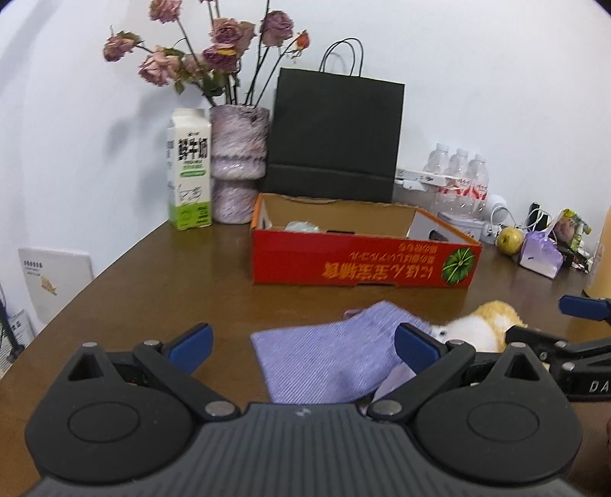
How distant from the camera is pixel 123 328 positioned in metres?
0.230

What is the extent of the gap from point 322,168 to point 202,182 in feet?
0.756

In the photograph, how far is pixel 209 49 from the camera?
354mm

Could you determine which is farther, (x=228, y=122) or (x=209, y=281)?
(x=228, y=122)

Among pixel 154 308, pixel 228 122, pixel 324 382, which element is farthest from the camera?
pixel 228 122

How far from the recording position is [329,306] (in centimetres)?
31.3

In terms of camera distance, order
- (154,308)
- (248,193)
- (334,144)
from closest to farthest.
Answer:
(154,308) < (334,144) < (248,193)

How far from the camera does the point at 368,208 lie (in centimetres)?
54.6

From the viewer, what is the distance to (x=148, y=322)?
247mm

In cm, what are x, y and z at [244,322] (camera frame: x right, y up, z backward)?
(-5.9, -6.6, -27.0)

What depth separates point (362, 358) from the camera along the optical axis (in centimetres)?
22.4

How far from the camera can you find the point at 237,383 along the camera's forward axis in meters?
0.196

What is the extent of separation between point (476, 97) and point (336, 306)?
0.677m

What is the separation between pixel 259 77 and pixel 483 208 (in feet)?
2.090

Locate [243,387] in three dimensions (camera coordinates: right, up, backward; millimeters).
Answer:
(-45, -99, -194)

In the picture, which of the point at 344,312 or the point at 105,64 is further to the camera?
the point at 105,64

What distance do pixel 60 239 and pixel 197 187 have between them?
0.612m

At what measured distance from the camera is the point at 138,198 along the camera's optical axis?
64.0 cm

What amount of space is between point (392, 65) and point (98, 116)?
2.502 feet

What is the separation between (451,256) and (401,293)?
0.090m

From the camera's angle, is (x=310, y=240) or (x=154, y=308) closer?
(x=154, y=308)

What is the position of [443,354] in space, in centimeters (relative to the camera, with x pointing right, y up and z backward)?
(5.2, -3.7, -9.2)

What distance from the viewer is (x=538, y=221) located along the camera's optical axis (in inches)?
25.09
